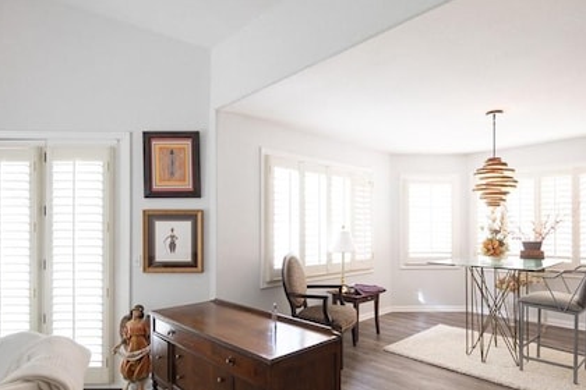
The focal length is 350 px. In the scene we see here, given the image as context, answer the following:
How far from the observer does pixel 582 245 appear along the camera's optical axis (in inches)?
151

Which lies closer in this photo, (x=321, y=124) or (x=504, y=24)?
(x=504, y=24)

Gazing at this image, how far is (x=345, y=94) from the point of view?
9.65 ft

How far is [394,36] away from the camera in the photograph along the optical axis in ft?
6.71

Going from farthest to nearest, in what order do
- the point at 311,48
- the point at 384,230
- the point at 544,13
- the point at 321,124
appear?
1. the point at 384,230
2. the point at 321,124
3. the point at 311,48
4. the point at 544,13

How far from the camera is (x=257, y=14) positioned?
9.31 feet

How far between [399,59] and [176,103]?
2.03 meters

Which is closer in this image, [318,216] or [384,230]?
[318,216]

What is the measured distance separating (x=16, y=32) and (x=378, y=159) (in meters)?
3.98

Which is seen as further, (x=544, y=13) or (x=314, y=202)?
(x=314, y=202)

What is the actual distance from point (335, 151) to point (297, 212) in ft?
3.38

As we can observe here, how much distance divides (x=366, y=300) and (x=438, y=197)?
87.4 inches

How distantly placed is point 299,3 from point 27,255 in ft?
9.80

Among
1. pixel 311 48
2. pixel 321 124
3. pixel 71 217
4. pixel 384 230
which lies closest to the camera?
pixel 311 48

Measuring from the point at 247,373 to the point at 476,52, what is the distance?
7.65ft

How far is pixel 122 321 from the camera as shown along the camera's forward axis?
3.09m

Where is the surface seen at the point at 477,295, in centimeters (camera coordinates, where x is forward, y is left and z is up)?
(479, -279, -152)

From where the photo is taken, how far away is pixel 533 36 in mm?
1966

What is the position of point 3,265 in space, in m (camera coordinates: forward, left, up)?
(3.24, 2.36, -0.61)

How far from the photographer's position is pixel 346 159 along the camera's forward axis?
460cm

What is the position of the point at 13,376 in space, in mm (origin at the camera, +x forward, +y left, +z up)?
(1360, 993, -666)

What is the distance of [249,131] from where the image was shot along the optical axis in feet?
11.7

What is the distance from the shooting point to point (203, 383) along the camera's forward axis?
2.07m
